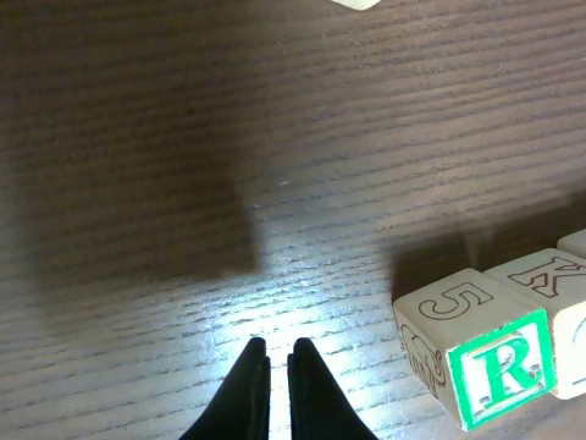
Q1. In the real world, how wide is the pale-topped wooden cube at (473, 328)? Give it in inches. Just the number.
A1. 1.6

